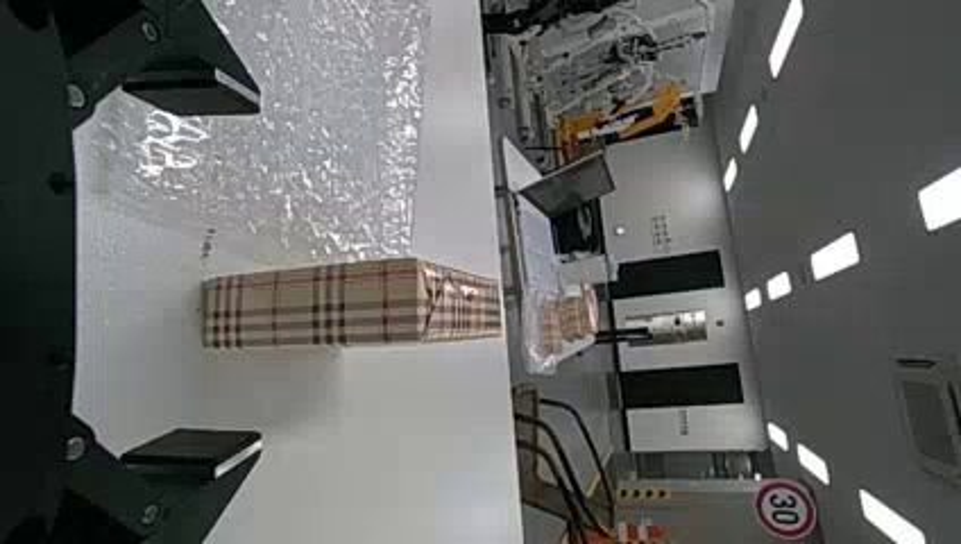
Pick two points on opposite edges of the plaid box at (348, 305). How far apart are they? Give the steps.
Real span ≈ 3.1 cm
Edges: (346, 263), (351, 344)
Apparent span = √((351 - 346)² + (344 - 263)²) = 81 px
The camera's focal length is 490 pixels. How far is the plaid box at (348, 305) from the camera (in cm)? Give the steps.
Distance = focal length · real span / apparent span = 490 · 3.1 / 81 = 18.8 cm
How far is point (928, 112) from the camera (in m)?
2.822
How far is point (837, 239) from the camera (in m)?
3.956
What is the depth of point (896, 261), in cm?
326.4
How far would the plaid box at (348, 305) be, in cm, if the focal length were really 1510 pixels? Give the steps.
Distance = focal length · real span / apparent span = 1510 · 3.1 / 81 = 57.8 cm
